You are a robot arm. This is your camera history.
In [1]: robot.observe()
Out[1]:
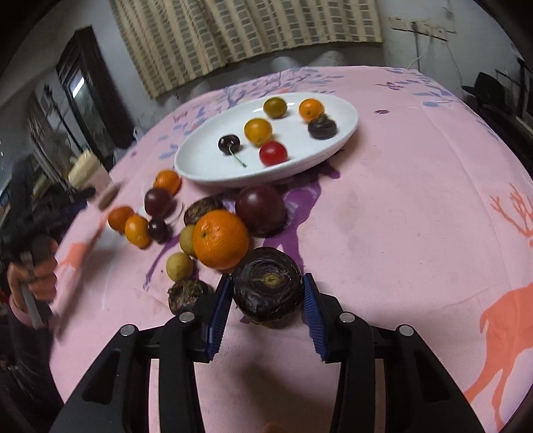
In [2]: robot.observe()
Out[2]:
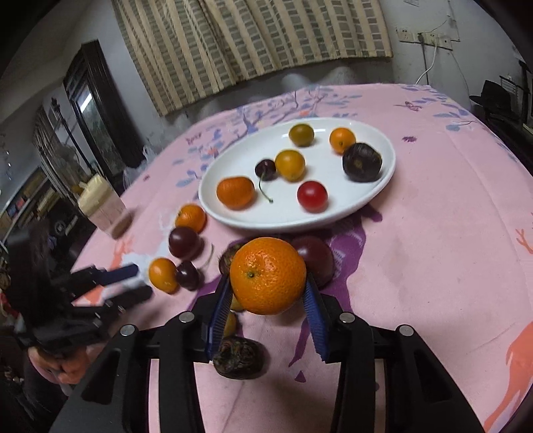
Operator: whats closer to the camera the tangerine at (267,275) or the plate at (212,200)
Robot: The tangerine.
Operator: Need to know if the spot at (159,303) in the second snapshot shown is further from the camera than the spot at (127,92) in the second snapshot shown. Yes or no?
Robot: No.
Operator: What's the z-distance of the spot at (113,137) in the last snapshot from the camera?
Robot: 114.7 cm.
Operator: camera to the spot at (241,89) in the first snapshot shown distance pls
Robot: 53.5 cm.
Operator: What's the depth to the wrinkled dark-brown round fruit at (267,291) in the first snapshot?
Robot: 10.5 cm.
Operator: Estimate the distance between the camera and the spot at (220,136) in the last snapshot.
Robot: 48.1 cm.
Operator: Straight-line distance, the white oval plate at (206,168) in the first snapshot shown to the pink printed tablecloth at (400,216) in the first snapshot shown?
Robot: 23.2 cm.
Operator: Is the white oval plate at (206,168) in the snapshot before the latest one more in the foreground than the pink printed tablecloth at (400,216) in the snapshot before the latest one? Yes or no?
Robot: No.
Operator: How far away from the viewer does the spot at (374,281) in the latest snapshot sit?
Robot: 13.9 cm.
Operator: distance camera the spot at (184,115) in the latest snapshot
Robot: 116.9 cm.
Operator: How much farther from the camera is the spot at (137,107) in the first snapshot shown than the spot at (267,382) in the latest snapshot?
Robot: 106.5 cm.
